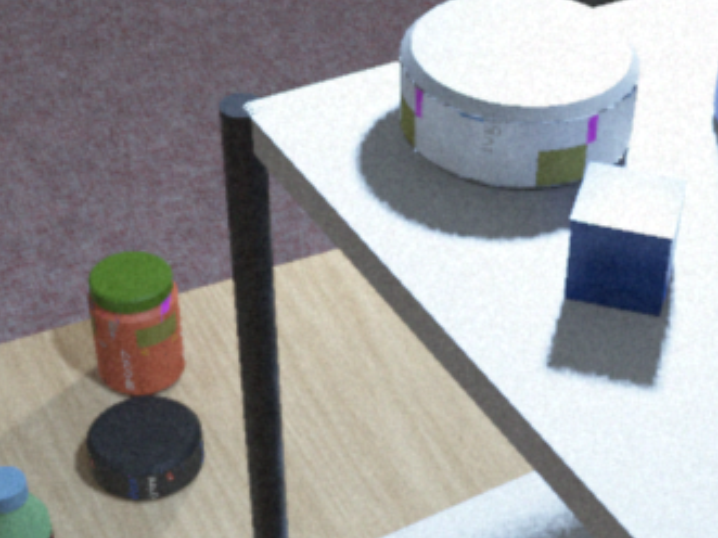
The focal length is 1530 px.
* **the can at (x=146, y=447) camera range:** 1166mm
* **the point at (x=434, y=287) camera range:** 488mm
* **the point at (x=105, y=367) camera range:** 1249mm
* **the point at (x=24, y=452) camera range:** 1213mm
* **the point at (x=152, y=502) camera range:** 1170mm
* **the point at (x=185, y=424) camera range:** 1185mm
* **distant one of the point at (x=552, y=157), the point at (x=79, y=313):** the point at (x=79, y=313)
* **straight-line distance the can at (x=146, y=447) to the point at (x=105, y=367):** 109mm
